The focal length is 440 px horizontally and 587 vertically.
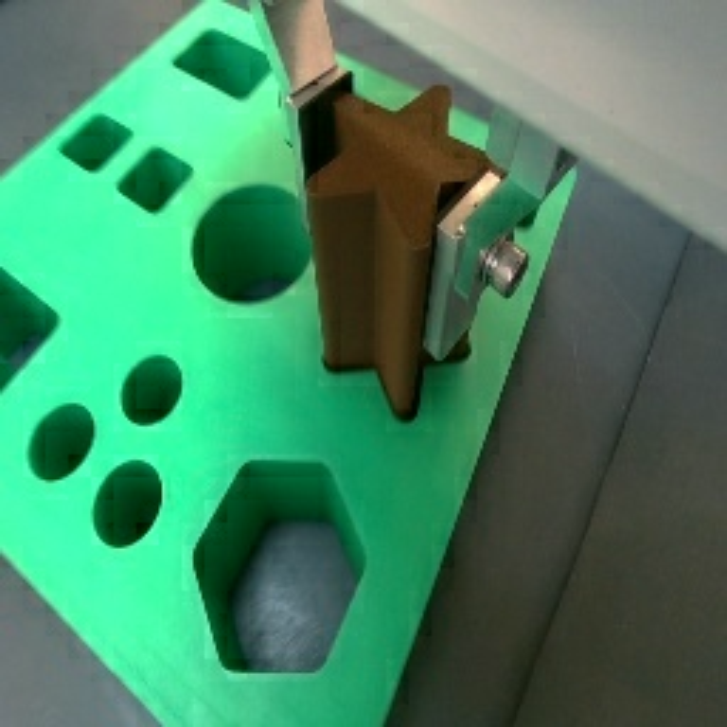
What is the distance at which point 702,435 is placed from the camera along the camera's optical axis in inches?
6.98

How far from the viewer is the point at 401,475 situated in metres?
0.149

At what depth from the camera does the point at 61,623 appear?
0.179 meters

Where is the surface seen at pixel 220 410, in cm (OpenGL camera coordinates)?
(-4.8, -1.3, -15.8)

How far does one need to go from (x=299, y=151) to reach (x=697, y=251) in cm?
23.0

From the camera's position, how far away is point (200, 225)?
0.645 feet

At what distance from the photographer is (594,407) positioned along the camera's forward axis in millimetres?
220

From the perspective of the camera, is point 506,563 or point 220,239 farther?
point 220,239

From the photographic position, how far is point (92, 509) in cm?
14.3

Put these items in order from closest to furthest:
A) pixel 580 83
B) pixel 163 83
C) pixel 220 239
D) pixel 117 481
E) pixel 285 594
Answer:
1. pixel 580 83
2. pixel 117 481
3. pixel 285 594
4. pixel 220 239
5. pixel 163 83

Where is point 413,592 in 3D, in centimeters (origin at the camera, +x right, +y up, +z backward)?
(1.7, -5.2, -13.3)

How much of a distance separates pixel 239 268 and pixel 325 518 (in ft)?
0.353

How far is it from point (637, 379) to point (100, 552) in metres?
0.247

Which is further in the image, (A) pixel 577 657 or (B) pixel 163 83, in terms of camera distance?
(B) pixel 163 83

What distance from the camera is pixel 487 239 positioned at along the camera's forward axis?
10.6cm

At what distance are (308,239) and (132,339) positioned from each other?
3.36 inches

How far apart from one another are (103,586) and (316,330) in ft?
0.311

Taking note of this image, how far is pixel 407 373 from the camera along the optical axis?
142 mm

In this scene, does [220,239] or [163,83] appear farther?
[163,83]

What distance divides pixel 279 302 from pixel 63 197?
0.111m

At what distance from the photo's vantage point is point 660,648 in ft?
0.465

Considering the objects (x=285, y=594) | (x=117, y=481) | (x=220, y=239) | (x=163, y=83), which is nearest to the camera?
(x=117, y=481)

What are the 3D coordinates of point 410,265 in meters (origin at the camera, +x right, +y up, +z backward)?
(0.014, 0.019, -0.113)
